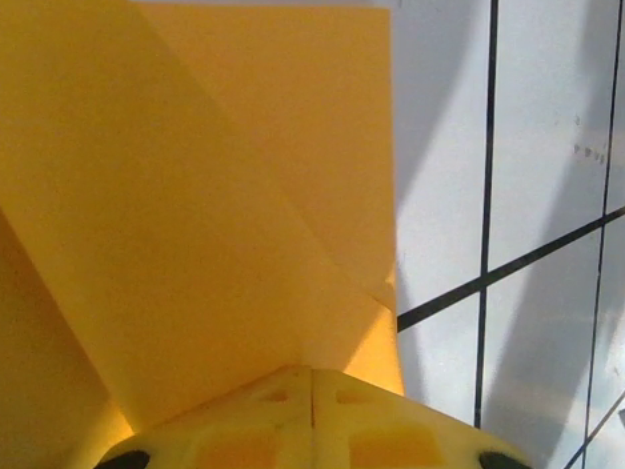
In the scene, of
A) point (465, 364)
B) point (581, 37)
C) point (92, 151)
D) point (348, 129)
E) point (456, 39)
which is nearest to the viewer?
point (92, 151)

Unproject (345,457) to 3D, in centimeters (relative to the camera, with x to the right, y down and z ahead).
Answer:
(0.4, 2.7, 6.5)

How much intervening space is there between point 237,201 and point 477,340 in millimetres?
98

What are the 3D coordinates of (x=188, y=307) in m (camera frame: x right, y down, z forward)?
(-0.017, 0.010, 0.073)

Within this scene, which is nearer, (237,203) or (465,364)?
(237,203)

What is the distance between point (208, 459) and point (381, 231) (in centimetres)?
5.5

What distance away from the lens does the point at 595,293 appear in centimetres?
21.9

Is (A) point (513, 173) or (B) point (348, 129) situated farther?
(A) point (513, 173)

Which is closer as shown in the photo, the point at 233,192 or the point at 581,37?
the point at 233,192

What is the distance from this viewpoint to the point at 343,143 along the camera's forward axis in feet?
0.306

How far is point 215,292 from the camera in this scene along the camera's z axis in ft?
0.249

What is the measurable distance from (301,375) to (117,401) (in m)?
0.030

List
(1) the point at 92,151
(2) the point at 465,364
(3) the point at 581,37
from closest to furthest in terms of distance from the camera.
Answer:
(1) the point at 92,151 < (2) the point at 465,364 < (3) the point at 581,37

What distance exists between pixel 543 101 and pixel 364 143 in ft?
0.281

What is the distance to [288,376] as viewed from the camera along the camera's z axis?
87 mm

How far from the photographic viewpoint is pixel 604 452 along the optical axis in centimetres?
26.3

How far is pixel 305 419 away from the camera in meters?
0.074

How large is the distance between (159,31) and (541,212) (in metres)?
0.138

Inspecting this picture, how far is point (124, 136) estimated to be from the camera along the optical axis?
63 mm

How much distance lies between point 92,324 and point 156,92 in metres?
0.030

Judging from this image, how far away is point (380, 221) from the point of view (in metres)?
0.105

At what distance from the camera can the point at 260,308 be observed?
0.083m

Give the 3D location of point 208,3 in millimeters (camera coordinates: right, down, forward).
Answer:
(-15, -33, 72)
